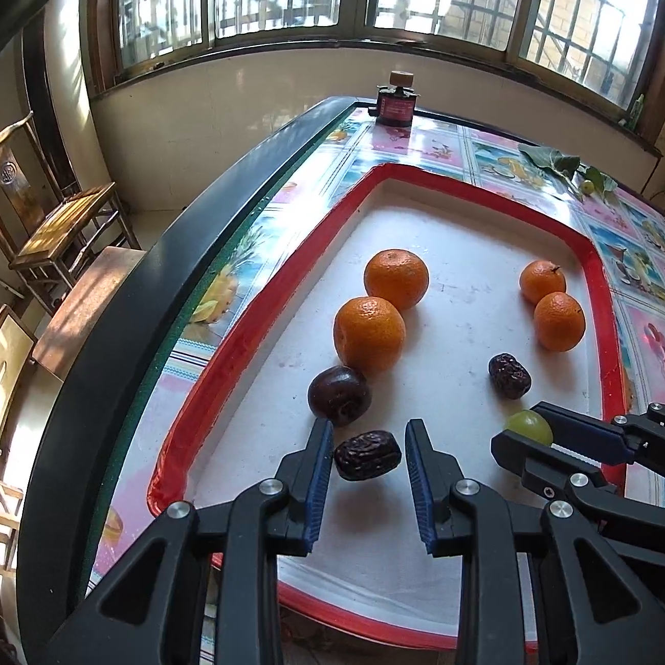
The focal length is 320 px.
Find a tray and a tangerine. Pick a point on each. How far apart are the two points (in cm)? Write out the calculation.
Tray: pixel (368, 580), depth ≈ 10.4 cm
Tangerine: pixel (368, 326), depth ≈ 13.3 cm
Offset in the image plane ≈ 10.5 cm
Depth offset = 13.3 - 10.4 = 2.9 cm
Straight-line distance = sqrt(offset in the image plane^2 + depth offset^2) = sqrt(10.5^2 + 2.9^2) = 10.9 cm
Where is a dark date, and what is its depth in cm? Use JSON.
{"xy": [368, 456], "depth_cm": 10.9}
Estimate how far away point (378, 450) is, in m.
0.110
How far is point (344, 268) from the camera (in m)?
0.195
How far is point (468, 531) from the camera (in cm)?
6.6
